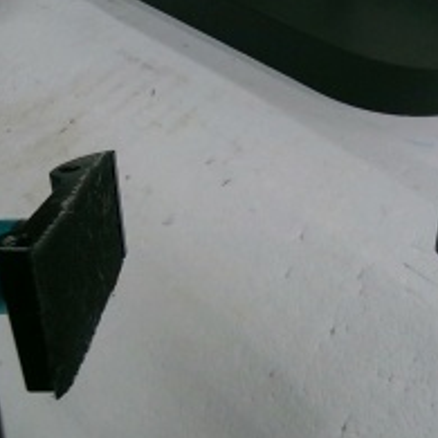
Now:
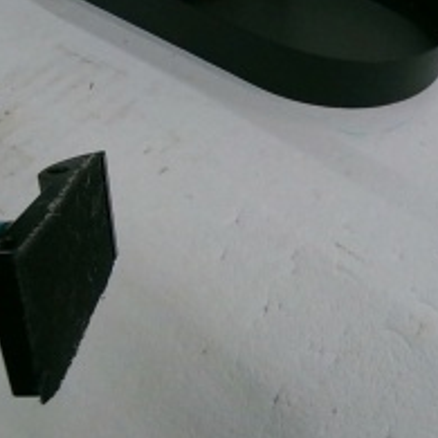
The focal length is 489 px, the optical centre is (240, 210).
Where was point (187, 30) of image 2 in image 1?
[248, 34]
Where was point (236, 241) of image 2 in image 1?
[301, 258]
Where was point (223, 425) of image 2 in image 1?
out of view
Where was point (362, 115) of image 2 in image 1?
[430, 124]
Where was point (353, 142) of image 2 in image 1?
[421, 153]
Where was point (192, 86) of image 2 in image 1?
[253, 93]
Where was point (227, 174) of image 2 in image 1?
[291, 186]
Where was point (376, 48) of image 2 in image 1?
out of view
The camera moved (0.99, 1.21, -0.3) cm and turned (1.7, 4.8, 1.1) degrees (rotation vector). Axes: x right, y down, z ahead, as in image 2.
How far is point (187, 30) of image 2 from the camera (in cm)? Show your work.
In image 1: (248, 34)
Lens distortion: small
Corrected for the turn = (248, 34) rotated by (-1.7, -4.8, -1.1) degrees = (204, 50)
Shift in y = 50 - 30 = 20 px
Pixels from centre = 50 - 210 = -160 px
Depth = (focal length * move down - pixels from centre * move ahead) / shift = (489 * 1.21 - (-160) * (-0.3)) / 20 = (591.69 - 48) / 20 = 543.69 / 20 = 27.2 cm
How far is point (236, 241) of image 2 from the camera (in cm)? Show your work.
In image 1: (301, 258)
Lens distortion: small
Corrected for the turn = (301, 258) rotated by (-1.7, -4.8, -1.1) degrees = (261, 272)
Shift in y = 272 - 241 = 31 px
Pixels from centre = 272 - 210 = 62 px
Depth = (focal length * move down - pixels from centre * move ahead) / shift = (489 * 1.21 - 62 * (-0.3)) / 31 = (591.69 - (-18.6)) / 31 = 610.29 / 31 = 19.7 cm
